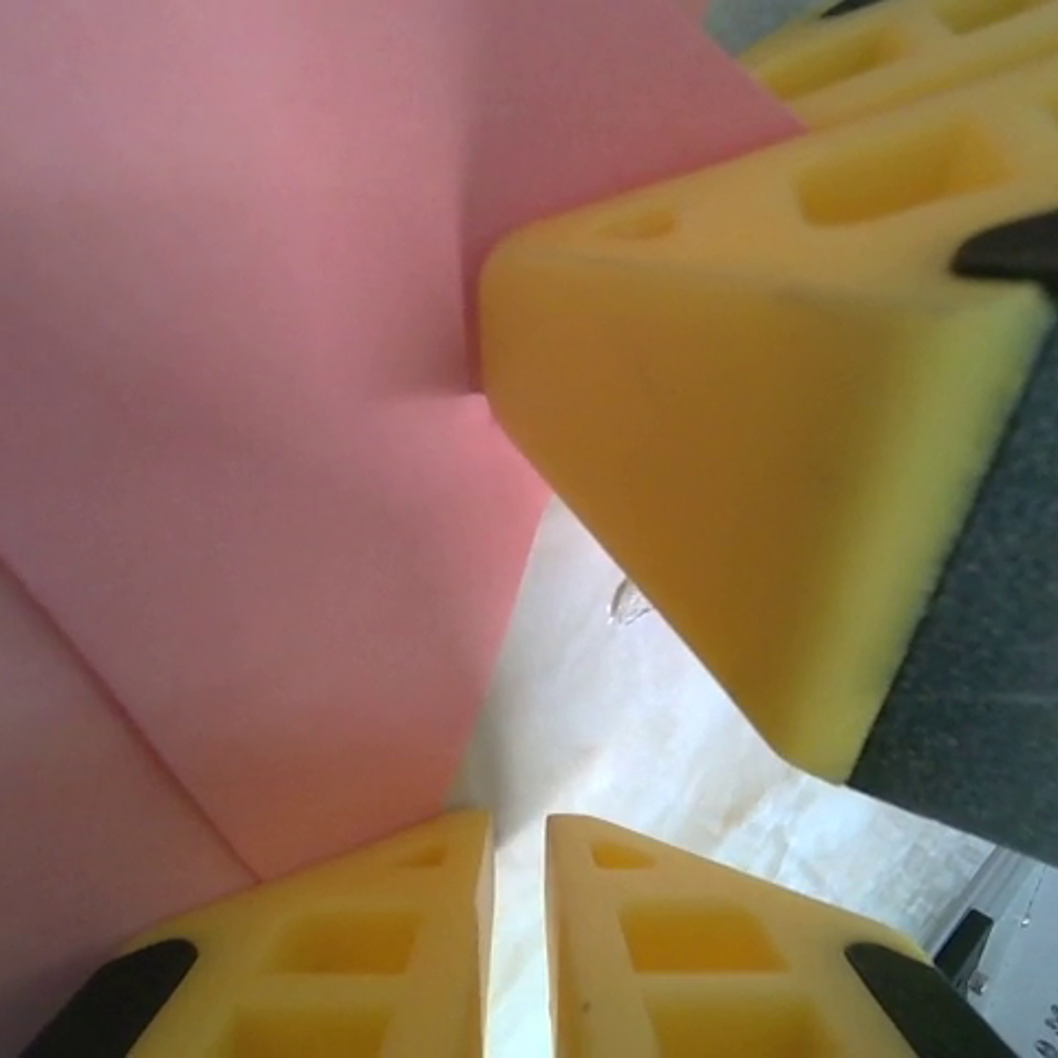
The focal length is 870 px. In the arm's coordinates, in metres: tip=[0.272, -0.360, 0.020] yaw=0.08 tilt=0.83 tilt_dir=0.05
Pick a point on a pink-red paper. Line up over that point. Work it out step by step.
Pink-red paper: pixel (155, 247)
Where the gripper would land: (484, 826)
Error right in the picture ~ -0.026 m
Error up in the picture ~ 0.065 m
Picture right, in the arm's axes = (cos(yaw), sin(yaw)) = (cos(0.08), sin(0.08)) = (0.997, 0.080)
Picture up, in the arm's axes = (-sin(yaw), cos(yaw)) = (-0.080, 0.997)
Move = error right * picture right + error up * picture up = -0.026 * (0.997, 0.080) + 0.065 * (-0.080, 0.997) = (-0.031, 0.063) m
Target = tip + move = (0.272, -0.360) + (-0.031, 0.063) = (0.241, -0.297) m
Distance to move = sqrt((-0.031)**2 + 0.063**2) = 0.070 m
Lined up before moving (within 0.02 m)? 0.070 >= 0.02, so no
